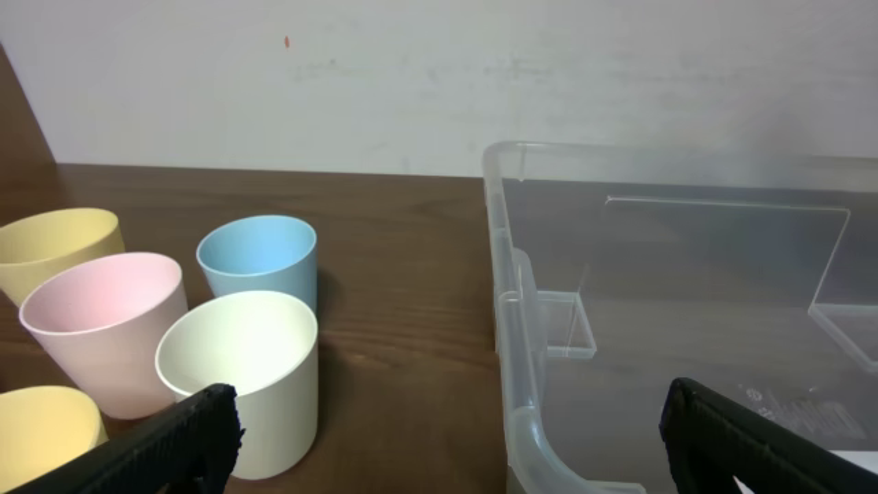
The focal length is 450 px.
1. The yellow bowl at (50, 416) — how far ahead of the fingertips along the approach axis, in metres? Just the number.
0.075
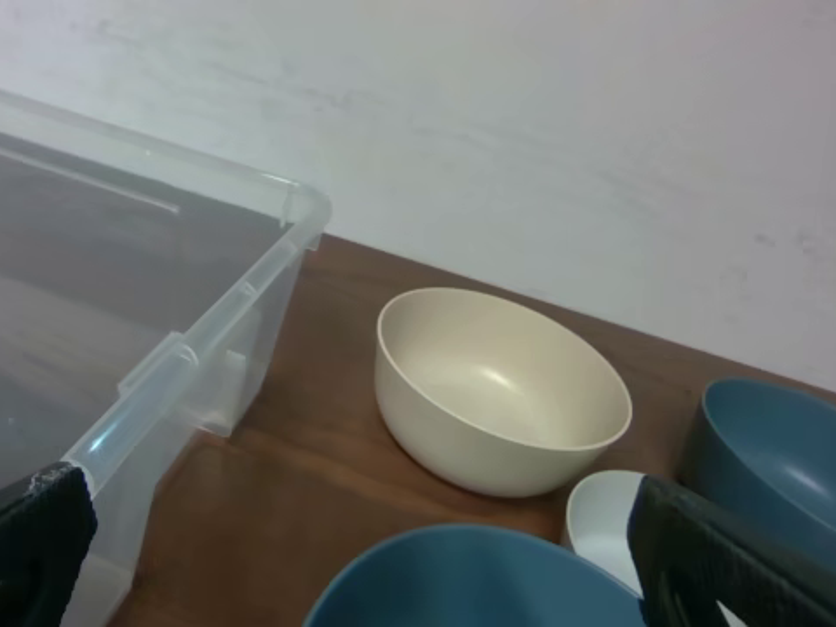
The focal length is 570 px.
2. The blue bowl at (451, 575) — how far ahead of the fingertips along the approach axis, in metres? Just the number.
0.099
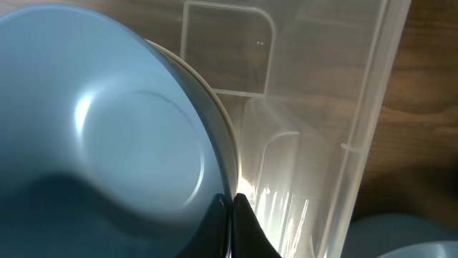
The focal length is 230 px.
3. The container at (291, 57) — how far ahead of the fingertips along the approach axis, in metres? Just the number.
0.132
